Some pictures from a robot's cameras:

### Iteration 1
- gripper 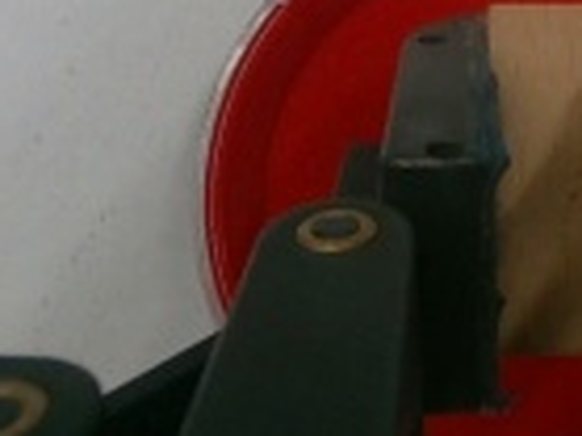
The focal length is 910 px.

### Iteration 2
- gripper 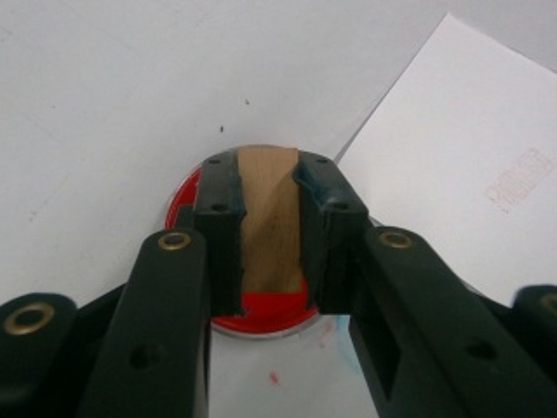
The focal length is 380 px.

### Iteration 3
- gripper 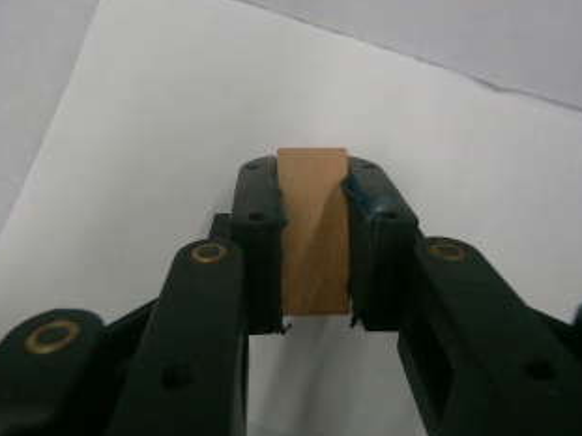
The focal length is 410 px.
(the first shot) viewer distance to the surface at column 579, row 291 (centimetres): 9.7
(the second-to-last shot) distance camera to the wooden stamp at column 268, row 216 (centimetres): 10.2
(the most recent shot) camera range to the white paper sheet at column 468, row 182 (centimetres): 11.0
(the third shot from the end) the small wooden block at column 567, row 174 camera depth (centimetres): 9.7
